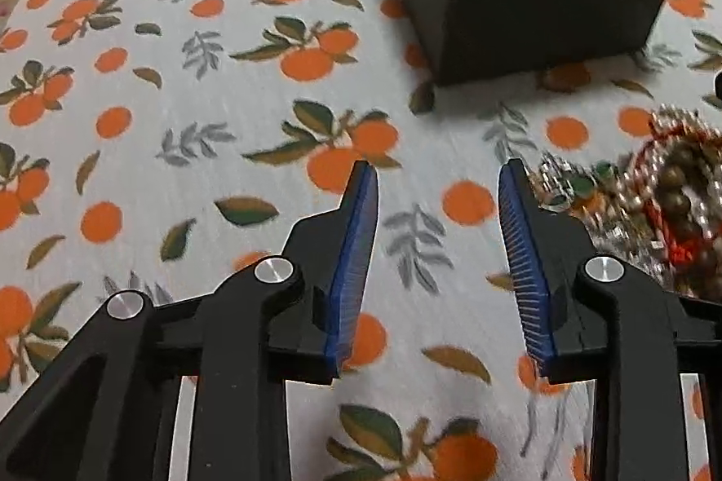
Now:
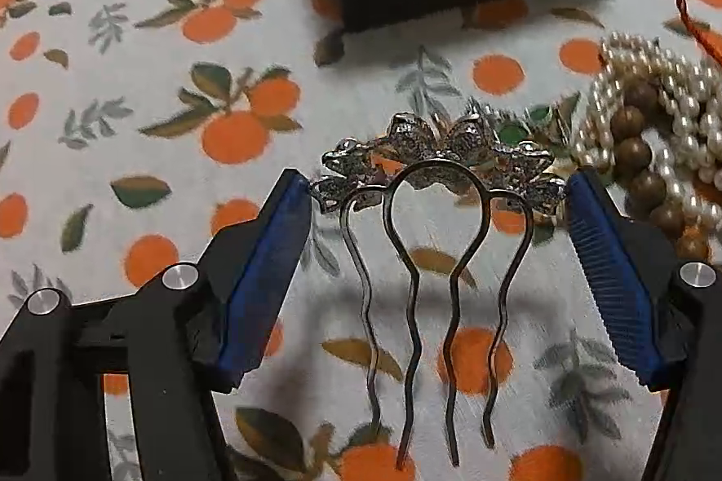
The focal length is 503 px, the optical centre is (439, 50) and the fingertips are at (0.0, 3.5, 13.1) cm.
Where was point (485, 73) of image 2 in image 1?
[557, 131]
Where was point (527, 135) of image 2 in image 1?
[593, 186]
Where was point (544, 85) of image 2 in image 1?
[606, 144]
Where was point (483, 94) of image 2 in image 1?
[556, 149]
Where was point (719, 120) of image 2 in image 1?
out of view
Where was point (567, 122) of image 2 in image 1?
[622, 176]
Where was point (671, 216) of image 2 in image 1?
[706, 257]
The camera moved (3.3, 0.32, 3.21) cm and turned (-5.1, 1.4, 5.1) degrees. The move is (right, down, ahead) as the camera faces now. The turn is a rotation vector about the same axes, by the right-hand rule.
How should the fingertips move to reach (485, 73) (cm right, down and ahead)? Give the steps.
In image 1: (557, 131)
Lens distortion: small
Without the rotation = (557, 131) rotated by (5.1, -1.4, -5.1) degrees = (548, 75)
Disparity in x = 548 - 485 = 63 px
Pixels from centre = 548 - 439 = 109 px
Depth = (focal length * move right - pixels from centre * move ahead) / disparity = (503 * 3.3 - 109 * 3.21) / 63 = (1659.9 - 349.89) / 63 = 1310.01 / 63 = 20.8 cm
Right of the camera = (x - centre x) * depth / focal length = (485 - 439) * 20.8 / 503 = 1.9 cm
Down from the camera = (y - centre y) * depth / focal length = (73 - 50) * 20.8 / 503 = 1.0 cm
From the fingertips = (right, down, depth) - fingertips = (1.9, 1.0, 20.8) - (0.0, 3.5, 13.1) = (1.9, -2.5, 7.7) cm
Between the fingers? no
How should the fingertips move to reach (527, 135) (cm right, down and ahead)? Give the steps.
In image 1: (593, 186)
Lens distortion: too large to triangulate
Estimated depth: about 17.6 cm
Right of the camera = (x - centre x) * depth / focal length = (527 - 439) * 17.6 / 503 = 3.1 cm
Down from the camera = (y - centre y) * depth / focal length = (135 - 50) * 17.6 / 503 = 3.0 cm
From the fingertips = (right, down, depth) - fingertips = (3.1, 3.0, 17.6) - (0.0, 3.5, 13.1) = (3.1, -0.5, 4.5) cm
Between the fingers? no
